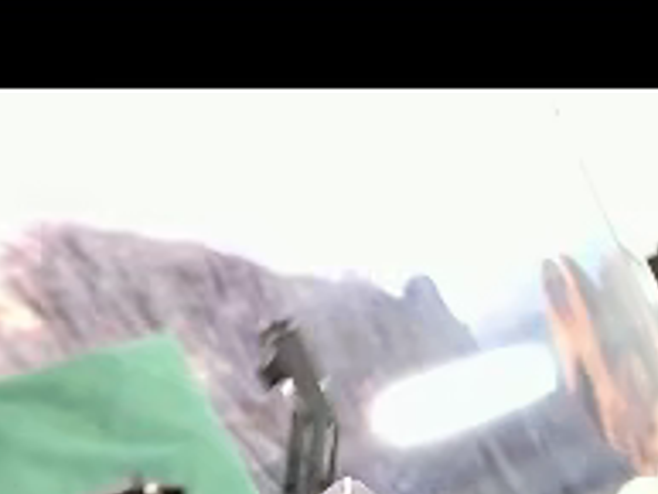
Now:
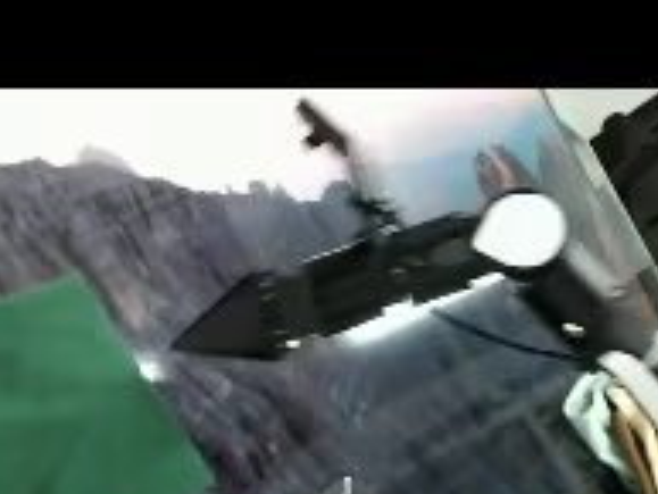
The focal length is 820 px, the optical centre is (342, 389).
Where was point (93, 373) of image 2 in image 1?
[157, 428]
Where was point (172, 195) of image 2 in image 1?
[247, 273]
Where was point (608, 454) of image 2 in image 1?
out of view
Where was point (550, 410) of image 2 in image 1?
out of view
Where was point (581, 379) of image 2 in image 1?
[627, 488]
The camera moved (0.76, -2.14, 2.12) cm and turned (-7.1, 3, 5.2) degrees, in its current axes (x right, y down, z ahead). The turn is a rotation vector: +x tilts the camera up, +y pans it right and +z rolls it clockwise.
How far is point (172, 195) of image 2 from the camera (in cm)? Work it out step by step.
In image 1: (247, 273)
Lens distortion: small
With the camera's turn undone = (247, 273) rotated by (7.1, -3, -5.2) degrees = (185, 177)
Disparity in y = 177 - 195 = -18 px
Pixels from centre = 177 - 389 = -212 px
Depth = (focal length * move down - pixels from centre * move ahead) / disparity = (820 * (-2.14) - (-212) * 2.12) / (-18) = (-1754.8 - (-449.44)) / (-18) = -1305.36 / (-18) = 72.5 cm
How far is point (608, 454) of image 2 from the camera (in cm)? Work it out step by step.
In image 1: out of view, so can't triangulate
Depth by eye ≈ 95.9 cm
